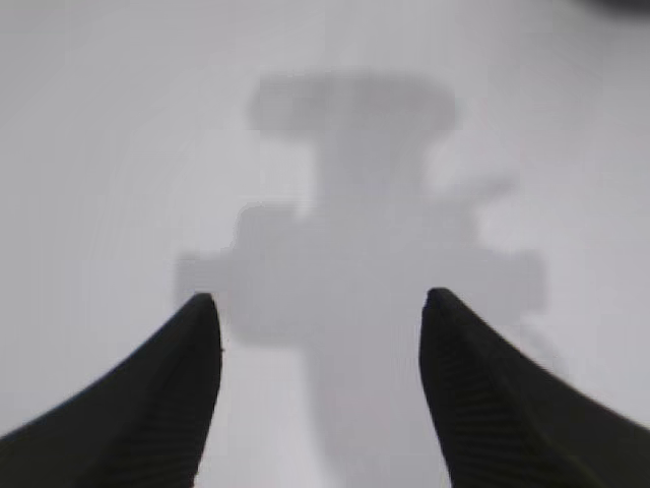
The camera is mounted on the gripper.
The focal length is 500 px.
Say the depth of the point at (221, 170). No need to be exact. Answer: Approximately 217 millimetres.
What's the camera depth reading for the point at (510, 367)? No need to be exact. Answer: Approximately 84 millimetres.
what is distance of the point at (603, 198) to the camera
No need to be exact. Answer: Approximately 209 millimetres.
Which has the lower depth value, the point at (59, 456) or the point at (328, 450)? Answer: The point at (59, 456).
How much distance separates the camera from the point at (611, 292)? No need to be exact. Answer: Approximately 203 millimetres.
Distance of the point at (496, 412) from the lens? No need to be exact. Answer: Approximately 76 millimetres.
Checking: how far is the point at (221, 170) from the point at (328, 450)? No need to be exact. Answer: Approximately 124 millimetres.
